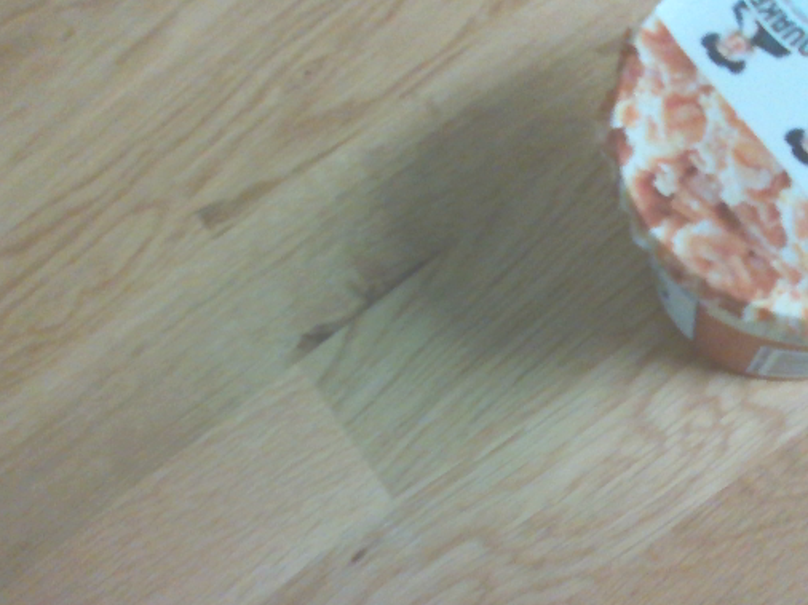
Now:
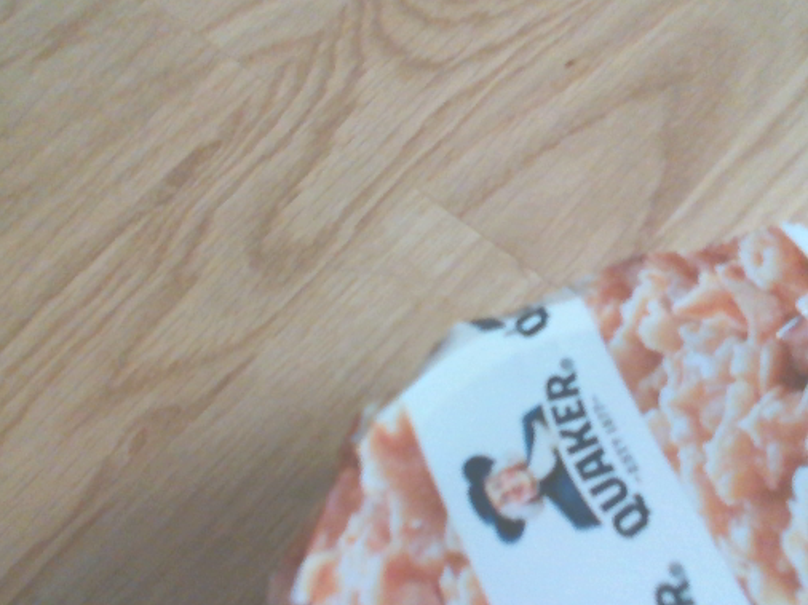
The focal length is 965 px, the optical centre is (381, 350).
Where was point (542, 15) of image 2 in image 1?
out of view
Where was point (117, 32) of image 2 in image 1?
out of view
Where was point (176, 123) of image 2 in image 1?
out of view
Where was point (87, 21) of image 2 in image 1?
out of view
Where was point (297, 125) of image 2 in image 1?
out of view
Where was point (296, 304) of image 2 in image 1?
out of view
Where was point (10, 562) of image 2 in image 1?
[382, 51]
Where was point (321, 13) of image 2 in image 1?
out of view
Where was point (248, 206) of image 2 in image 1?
out of view
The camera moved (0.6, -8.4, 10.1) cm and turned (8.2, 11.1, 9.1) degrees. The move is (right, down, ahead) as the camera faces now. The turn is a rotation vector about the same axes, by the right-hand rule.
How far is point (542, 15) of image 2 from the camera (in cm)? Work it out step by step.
Same point in image 1: out of view, so can't triangulate
Depth by eye: about 24.0 cm
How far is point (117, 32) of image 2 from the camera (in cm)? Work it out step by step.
Same point in image 1: out of view, so can't triangulate
Depth by eye: about 24.7 cm
